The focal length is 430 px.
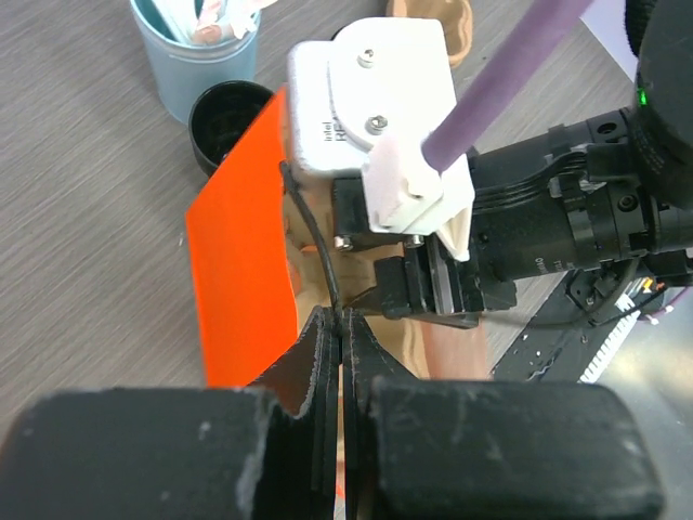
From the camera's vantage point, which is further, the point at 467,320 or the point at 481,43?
the point at 481,43

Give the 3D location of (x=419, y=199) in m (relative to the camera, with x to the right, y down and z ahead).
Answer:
(0.014, -0.012, 0.083)

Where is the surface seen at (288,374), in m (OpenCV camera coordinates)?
(-0.012, 0.022, 0.085)

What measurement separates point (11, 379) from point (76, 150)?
24.0cm

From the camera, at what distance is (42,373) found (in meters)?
0.414

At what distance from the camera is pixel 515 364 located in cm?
55.1

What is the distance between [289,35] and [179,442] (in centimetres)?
58.2

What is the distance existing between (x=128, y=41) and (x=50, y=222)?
0.726 ft

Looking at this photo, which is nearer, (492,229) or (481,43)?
(492,229)

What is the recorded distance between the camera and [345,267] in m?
0.271

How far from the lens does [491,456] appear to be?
0.031 meters

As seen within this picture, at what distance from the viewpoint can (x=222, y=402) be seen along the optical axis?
0.110 ft

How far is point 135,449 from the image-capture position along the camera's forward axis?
3.1 cm

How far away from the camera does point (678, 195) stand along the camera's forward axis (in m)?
0.120

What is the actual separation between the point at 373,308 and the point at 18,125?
1.466ft

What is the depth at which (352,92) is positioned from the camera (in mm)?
107

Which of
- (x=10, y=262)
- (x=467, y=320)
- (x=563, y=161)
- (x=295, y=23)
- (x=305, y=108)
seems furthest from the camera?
(x=295, y=23)
